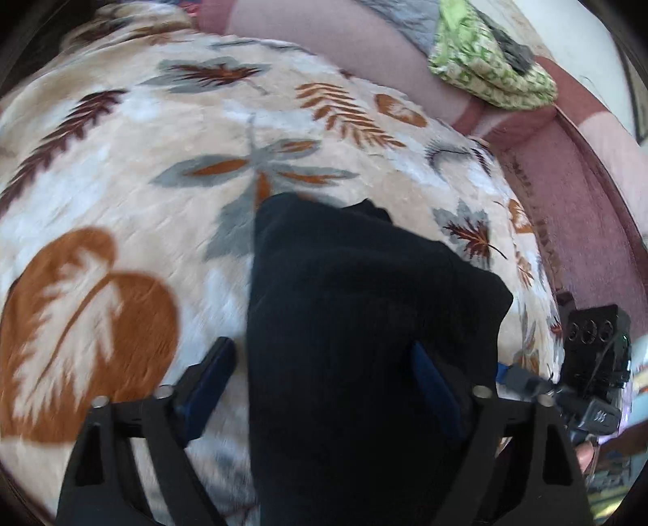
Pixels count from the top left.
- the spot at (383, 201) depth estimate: 22 cm
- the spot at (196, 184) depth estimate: 14 cm
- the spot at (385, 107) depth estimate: 34 cm
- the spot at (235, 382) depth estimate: 11 cm
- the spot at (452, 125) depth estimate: 54 cm
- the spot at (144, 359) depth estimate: 9 cm
